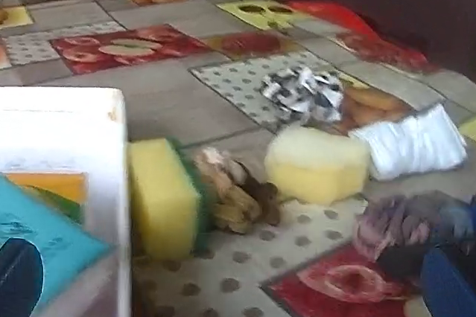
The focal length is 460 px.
Which side of the yellow-green sponge would you tap to send it toward the middle of the picture, left or right?
1: right 2: left
2: left
If this image were projected onto a see-through screen, is the yellow-green sponge on the left or right for viewers on the projector's side?
1: left 2: right
1: left
